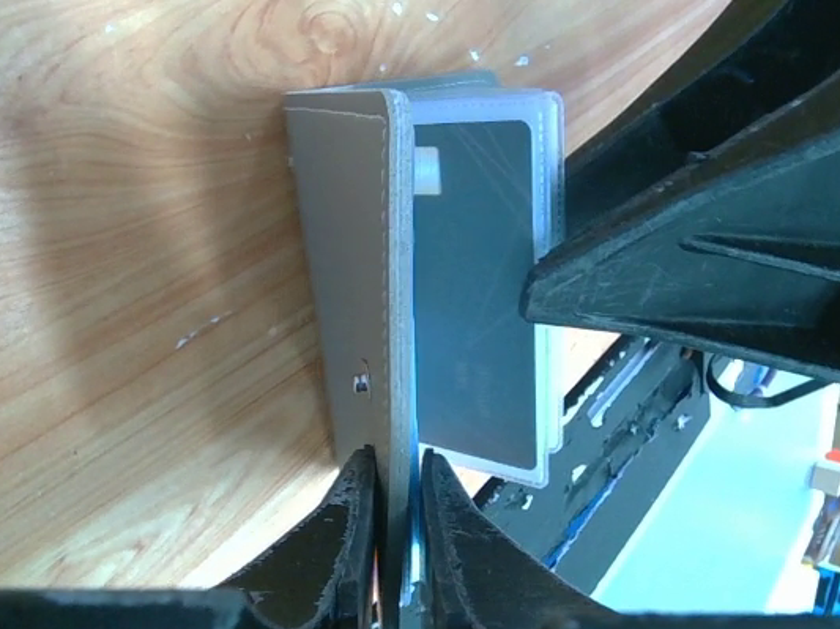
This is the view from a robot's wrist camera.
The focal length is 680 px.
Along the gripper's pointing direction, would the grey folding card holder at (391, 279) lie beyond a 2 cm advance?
No.
